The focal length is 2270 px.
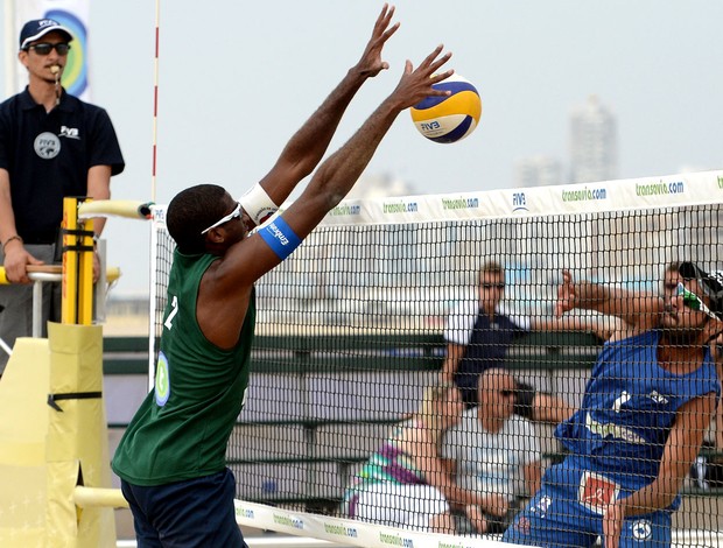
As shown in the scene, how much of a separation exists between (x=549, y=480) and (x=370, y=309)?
6.20ft

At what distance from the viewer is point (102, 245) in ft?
42.4

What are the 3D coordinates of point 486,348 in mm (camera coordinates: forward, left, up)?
(11664, -644, -380)

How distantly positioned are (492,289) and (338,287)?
134 cm

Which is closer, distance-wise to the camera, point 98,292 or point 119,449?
point 119,449

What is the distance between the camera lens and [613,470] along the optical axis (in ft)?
34.5

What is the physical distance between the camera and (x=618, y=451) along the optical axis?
10.5m

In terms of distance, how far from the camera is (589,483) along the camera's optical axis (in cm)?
1064

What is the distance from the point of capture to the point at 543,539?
10.7 metres

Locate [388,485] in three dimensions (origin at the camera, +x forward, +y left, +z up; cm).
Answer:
(1180, -14, -110)

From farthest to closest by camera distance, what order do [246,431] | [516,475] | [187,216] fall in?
[246,431] > [516,475] > [187,216]

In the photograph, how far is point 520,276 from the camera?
38.3ft

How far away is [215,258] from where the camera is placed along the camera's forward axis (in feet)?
30.1

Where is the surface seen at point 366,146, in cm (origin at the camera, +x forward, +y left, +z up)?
(884, -2, 50)

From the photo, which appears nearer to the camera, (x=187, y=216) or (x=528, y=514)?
(x=187, y=216)

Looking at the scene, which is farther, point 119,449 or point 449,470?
point 449,470

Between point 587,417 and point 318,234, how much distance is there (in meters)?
2.26

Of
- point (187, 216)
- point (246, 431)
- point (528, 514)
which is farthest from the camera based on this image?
point (246, 431)

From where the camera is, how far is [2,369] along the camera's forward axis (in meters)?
14.1

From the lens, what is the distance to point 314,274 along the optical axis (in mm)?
12656

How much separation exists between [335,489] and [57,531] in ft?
5.08

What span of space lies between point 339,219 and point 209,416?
2505mm

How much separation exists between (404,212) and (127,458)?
226 cm
